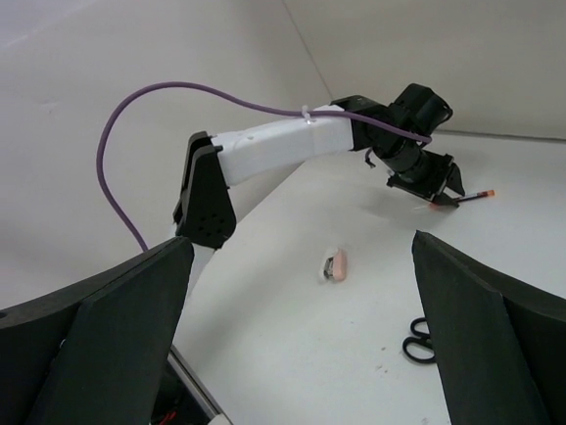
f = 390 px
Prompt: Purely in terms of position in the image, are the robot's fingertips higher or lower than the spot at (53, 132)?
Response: lower

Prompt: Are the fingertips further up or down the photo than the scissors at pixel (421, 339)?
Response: up

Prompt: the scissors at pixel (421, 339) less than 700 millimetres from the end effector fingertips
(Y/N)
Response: Y

